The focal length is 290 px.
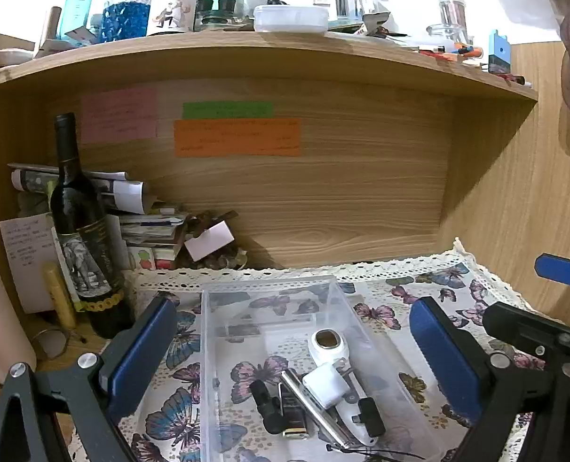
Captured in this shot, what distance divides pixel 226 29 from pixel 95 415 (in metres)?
0.282

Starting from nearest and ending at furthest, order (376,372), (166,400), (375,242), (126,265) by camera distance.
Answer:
1. (166,400)
2. (376,372)
3. (126,265)
4. (375,242)

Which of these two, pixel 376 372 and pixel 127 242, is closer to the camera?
pixel 376 372

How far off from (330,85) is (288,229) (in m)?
0.264

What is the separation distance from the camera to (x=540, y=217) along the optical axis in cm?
30.2

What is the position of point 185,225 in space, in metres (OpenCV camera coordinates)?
(-0.153, -0.007, 0.426)

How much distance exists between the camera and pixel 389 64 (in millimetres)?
249

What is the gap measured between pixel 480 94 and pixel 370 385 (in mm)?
450

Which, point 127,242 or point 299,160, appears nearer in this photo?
point 127,242

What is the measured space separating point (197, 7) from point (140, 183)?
0.228m

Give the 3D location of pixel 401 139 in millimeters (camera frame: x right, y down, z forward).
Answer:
(216, -170, 487)

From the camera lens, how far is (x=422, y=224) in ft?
1.850

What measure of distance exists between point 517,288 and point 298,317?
35.7 cm

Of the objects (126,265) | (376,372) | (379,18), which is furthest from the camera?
(126,265)

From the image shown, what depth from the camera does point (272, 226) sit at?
51.4cm

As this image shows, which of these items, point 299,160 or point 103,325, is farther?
point 299,160

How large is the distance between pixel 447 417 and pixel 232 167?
1.524 feet

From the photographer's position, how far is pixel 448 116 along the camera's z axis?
1.567 feet

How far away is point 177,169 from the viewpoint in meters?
0.449

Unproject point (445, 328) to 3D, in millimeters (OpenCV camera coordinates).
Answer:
(54, 33, 83)

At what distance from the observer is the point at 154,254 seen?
0.382 metres

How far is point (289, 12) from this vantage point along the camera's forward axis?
18.6 centimetres

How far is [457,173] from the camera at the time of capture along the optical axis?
49.2cm
